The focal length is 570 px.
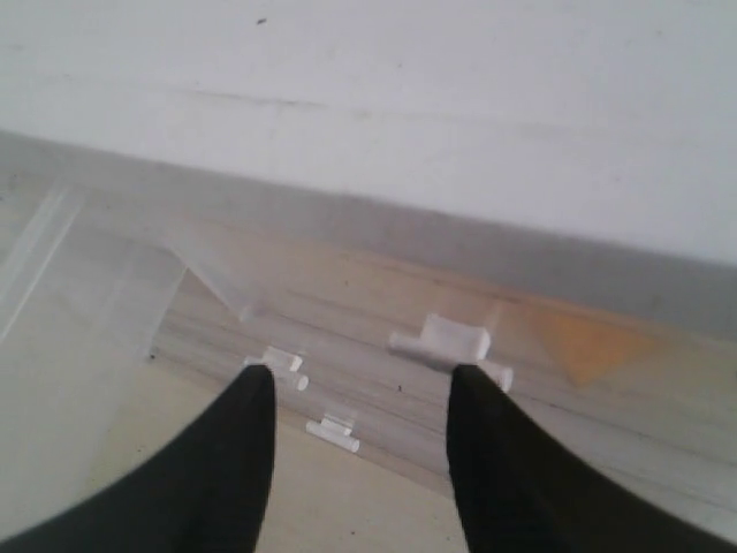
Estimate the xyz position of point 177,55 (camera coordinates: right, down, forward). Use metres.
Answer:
(-0.046, -0.048, 0.140)

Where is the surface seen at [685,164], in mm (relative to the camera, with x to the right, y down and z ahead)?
(43, -12, 76)

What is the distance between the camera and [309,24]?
131 mm

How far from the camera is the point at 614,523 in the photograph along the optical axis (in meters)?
0.066

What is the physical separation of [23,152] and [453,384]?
12.2cm

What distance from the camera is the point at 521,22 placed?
0.107 m

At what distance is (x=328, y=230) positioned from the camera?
0.331ft

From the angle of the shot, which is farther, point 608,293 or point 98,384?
point 98,384

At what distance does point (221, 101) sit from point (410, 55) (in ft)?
0.133

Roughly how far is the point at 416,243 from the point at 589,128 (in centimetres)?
3.1

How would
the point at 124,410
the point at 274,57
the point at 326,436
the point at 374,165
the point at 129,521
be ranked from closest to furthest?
the point at 129,521 → the point at 374,165 → the point at 274,57 → the point at 326,436 → the point at 124,410

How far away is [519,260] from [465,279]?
12mm

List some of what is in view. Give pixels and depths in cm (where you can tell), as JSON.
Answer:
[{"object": "yellow sponge", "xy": [585, 346]}, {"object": "white tab handle", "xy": [449, 340], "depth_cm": 13.1}]

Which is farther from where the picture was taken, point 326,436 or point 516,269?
point 326,436

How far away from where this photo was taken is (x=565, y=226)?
76 mm

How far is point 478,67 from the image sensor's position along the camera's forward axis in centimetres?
10.2

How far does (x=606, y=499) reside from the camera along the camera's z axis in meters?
0.072

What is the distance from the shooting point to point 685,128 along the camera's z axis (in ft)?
0.263
